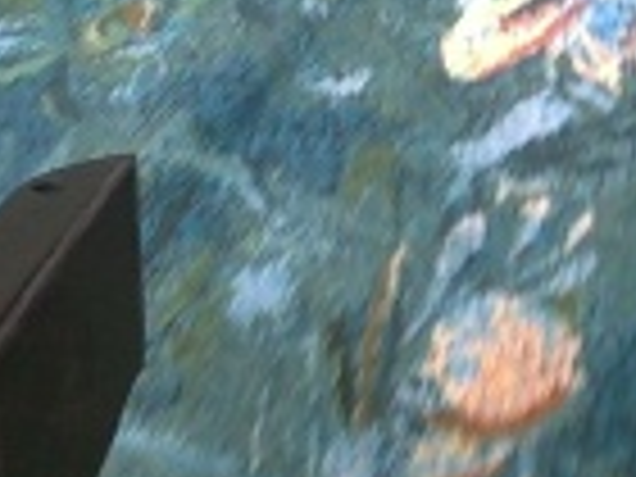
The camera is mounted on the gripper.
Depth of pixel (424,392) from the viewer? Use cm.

13.1 centimeters

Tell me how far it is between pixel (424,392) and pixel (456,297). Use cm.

1.4 centimeters

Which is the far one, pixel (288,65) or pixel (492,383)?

pixel (288,65)

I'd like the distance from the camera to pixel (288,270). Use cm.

14.4 centimeters

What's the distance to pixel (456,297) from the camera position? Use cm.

13.6 centimeters

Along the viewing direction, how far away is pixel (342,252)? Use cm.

14.3 centimeters

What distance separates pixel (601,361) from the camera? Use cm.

12.7 centimeters

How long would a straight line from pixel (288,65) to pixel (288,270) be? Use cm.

3.5 centimeters

